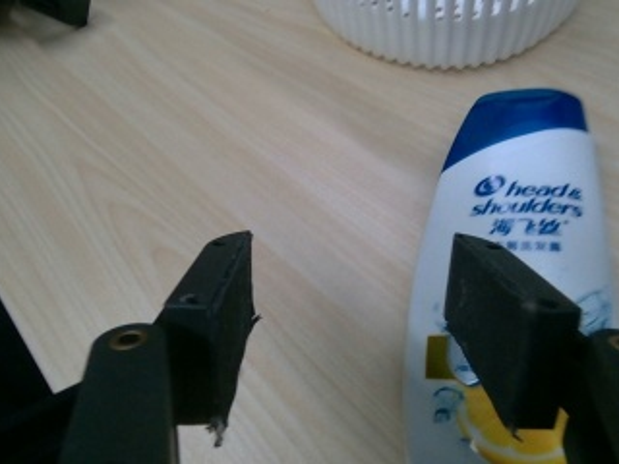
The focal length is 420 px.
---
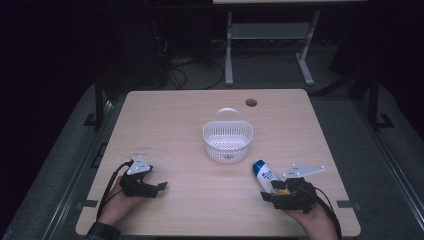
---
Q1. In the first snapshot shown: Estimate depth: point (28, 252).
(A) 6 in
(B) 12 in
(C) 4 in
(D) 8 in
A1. D

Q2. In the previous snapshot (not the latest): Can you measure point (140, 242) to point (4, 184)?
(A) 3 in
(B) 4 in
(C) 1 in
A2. B

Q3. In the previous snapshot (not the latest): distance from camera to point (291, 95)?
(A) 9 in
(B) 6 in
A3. A

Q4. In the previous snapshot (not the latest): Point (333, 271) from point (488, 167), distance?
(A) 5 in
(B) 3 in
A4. B

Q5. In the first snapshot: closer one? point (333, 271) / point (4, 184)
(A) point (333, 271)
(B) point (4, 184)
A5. A

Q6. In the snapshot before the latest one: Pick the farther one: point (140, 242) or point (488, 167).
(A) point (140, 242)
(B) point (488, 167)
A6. A

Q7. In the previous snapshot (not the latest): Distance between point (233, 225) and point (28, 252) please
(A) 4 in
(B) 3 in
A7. A

